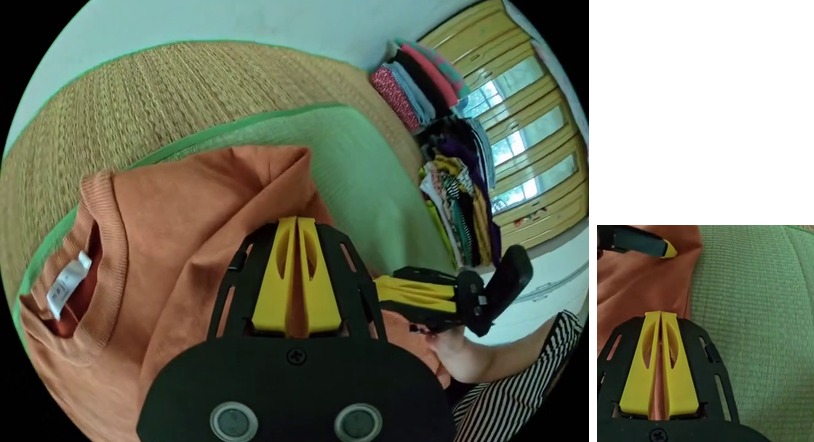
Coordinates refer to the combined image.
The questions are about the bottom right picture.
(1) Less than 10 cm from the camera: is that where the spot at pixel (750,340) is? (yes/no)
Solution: No.
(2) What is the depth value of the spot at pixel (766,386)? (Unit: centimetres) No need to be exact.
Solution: In camera coordinates, the spot at pixel (766,386) has a depth of 20 cm.
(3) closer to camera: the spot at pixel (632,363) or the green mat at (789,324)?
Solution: Measured from the camera, the closer of the spot at pixel (632,363) and the green mat at (789,324) is the spot at pixel (632,363).
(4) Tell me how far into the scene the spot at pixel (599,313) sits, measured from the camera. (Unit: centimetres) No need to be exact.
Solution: The distance between the lens and the spot at pixel (599,313) is 19 cm.
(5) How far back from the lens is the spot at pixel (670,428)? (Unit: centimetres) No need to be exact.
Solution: Looking through the camera, the spot at pixel (670,428) is about 5 cm away.
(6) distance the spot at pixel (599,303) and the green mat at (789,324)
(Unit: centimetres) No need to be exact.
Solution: The actual distance between the spot at pixel (599,303) and the green mat at (789,324) is close to 30 cm.
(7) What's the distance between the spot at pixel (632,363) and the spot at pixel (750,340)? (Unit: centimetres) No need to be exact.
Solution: A string stretched from the spot at pixel (632,363) to the spot at pixel (750,340) would measure 18 cm.
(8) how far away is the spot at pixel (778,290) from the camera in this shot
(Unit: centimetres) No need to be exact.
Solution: The depth of the spot at pixel (778,290) is 25 cm.
